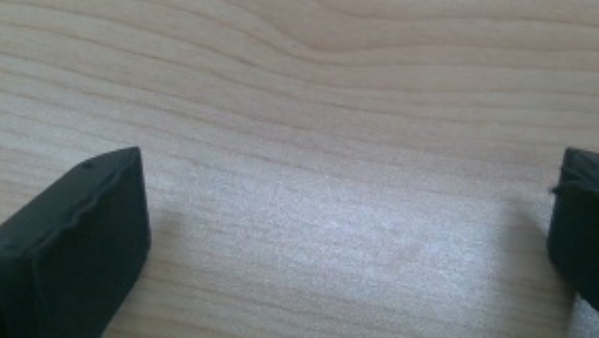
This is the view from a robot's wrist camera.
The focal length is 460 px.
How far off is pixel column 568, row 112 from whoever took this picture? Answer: 114 millimeters.
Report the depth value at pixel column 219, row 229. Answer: 104 millimeters.
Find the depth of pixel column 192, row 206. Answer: 106 millimeters.
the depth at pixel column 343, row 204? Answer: 106 millimeters.
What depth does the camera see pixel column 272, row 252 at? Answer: 101 millimeters.
